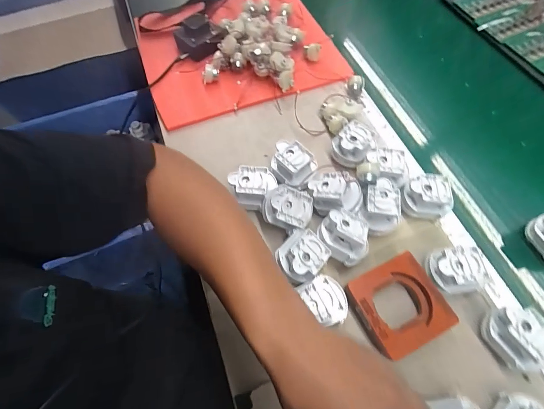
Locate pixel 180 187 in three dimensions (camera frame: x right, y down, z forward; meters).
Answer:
(-0.088, -0.017, 0.285)

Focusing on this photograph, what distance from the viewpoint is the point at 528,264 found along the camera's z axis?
1.475ft

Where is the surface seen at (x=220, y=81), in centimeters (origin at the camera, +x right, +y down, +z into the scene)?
(-9.7, -23.3, 55.9)

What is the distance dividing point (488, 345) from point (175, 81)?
62.2 centimetres

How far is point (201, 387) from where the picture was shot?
1.032ft

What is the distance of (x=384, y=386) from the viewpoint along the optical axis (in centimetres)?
21.4

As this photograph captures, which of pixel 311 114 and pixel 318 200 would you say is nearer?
pixel 318 200

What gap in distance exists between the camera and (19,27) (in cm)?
98.8

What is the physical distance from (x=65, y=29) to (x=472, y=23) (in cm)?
125.7

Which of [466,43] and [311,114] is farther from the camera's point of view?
[466,43]

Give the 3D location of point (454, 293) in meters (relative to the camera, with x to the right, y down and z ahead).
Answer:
(0.240, 0.117, 0.387)

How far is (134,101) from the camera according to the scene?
0.760m

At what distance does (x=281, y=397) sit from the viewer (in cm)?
21.4

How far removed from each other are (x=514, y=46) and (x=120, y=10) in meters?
1.171

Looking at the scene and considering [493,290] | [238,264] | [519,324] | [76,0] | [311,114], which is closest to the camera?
[238,264]

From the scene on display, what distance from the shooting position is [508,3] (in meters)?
0.662

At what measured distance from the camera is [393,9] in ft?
2.992

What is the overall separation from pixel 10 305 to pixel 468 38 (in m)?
0.952

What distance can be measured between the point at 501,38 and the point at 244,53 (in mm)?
556

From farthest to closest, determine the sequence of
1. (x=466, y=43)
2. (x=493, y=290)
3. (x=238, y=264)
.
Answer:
1. (x=466, y=43)
2. (x=493, y=290)
3. (x=238, y=264)

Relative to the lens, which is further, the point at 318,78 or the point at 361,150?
the point at 318,78

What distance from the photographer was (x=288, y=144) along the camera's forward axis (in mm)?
448

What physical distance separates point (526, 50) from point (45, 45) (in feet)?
4.618
